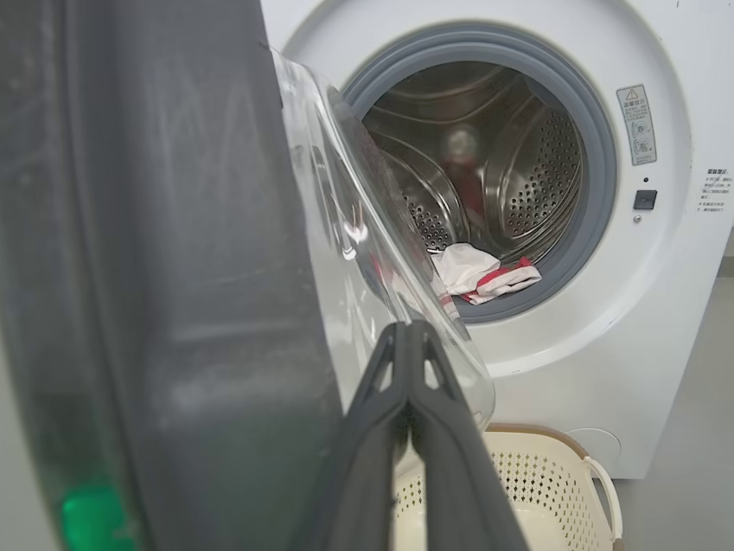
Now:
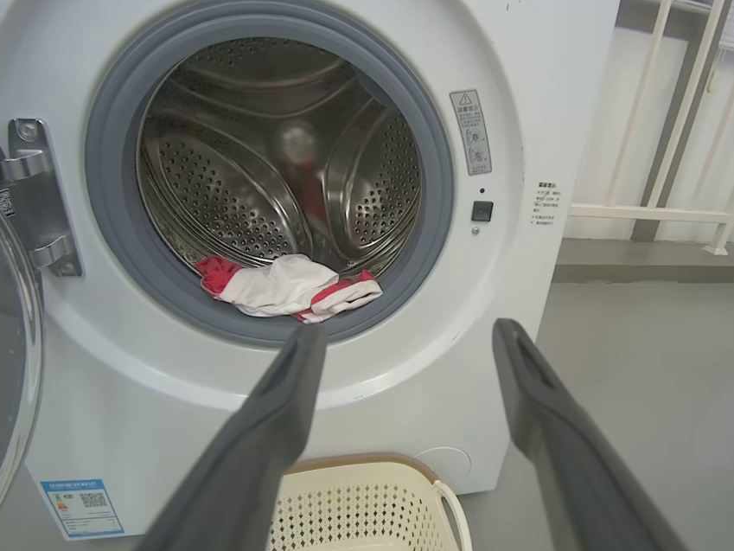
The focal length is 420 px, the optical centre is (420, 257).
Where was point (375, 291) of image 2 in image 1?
[535, 276]
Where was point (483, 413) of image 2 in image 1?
[639, 399]
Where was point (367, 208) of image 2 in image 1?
[520, 201]
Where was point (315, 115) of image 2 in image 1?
[477, 118]
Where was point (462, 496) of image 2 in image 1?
[612, 478]
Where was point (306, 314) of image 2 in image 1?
[472, 295]
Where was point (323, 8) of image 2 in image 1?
[501, 29]
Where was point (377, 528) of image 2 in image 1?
[524, 495]
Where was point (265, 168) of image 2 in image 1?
[433, 168]
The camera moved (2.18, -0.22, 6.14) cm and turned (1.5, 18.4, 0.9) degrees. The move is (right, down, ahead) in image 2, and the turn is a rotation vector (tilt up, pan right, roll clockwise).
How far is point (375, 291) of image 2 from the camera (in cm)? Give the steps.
Same point in image 1: (535, 276)
Lens distortion: small
Corrected for the turn = (535, 276) rotated by (-1.5, -18.4, -0.9) degrees = (398, 286)
Disparity in x = 398 − 375 = 23 px
Pixels from centre = 398 − 420 = -22 px
Depth = (focal length × move right − pixels from centre × move ahead) ÷ disparity = (420 × 2.18 − (-22) × 6.14) ÷ 23 = (915.6 − (-135.08)) ÷ 23 = 1050.68 ÷ 23 = 45.7 cm
